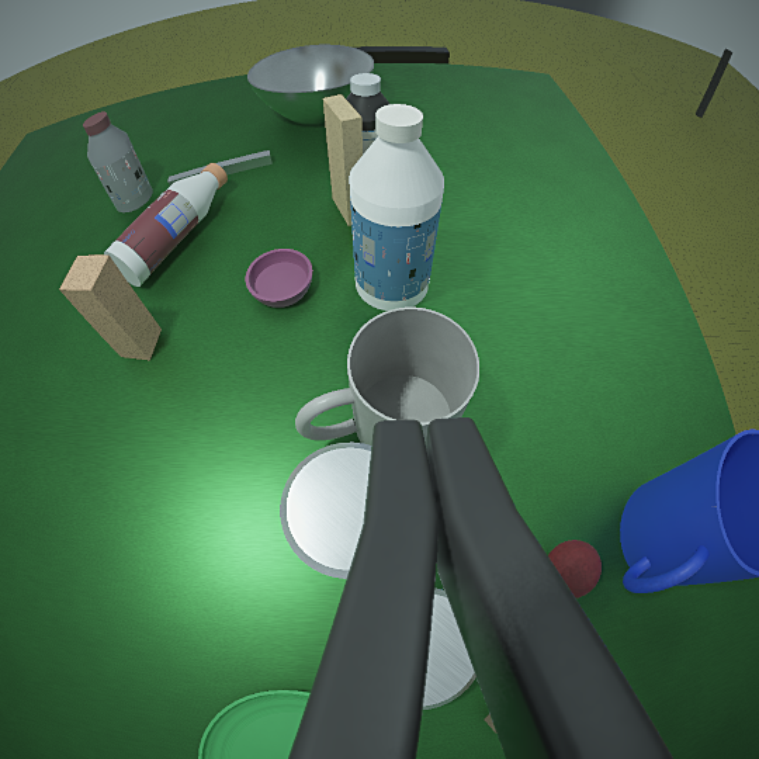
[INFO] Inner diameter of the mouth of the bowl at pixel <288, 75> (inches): 6.4
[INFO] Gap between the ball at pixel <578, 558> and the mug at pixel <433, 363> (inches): 4.4
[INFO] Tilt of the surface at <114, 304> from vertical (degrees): 0
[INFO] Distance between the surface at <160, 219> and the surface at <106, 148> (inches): 5.0
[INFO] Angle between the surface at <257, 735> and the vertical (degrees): 90
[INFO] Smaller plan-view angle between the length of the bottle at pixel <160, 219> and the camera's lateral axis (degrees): 62
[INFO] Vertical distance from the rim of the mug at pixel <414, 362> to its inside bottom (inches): 3.6
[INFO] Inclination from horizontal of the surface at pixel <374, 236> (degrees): 90
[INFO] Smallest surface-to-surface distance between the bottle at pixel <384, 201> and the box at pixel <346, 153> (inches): 2.0
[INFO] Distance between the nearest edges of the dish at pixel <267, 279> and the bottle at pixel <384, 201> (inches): 1.5
